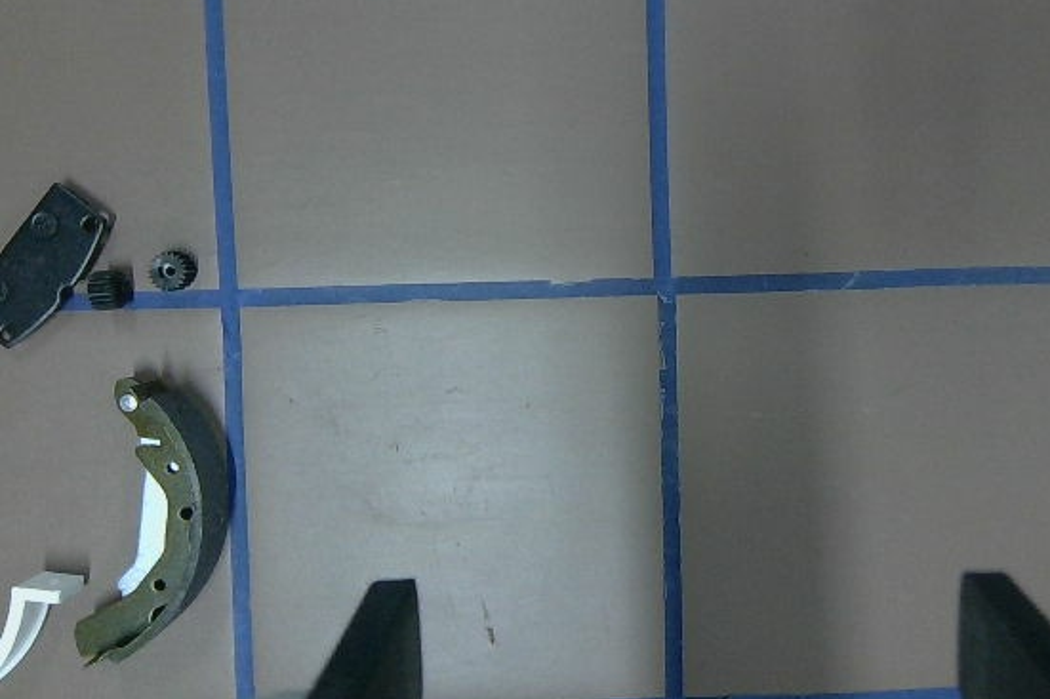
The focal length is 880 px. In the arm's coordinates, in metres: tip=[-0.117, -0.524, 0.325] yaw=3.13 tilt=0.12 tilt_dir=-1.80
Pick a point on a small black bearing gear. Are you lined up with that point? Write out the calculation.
Small black bearing gear: at (172, 273)
Where the gripper would land: (628, 383)
Error right in the picture: about -0.247 m
Error up in the picture: about 0.066 m
Picture right, in the arm's axes = (cos(yaw), sin(yaw)) = (cos(3.13), sin(3.13)) = (-1.000, 0.012)
Picture up, in the arm's axes = (-sin(yaw), cos(yaw)) = (-0.012, -1.000)
Move = error right * picture right + error up * picture up = -0.247 * (-1.000, 0.012) + 0.066 * (-0.012, -1.000) = (0.246, -0.069) m
Target = tip + move = (-0.117, -0.524) + (0.246, -0.069) = (0.129, -0.593) m
Length of the move = sqrt(0.246^2 + (-0.069)^2) = 0.255 m
Lined up (within 0.02 m)? 0.255 >= 0.02, so no
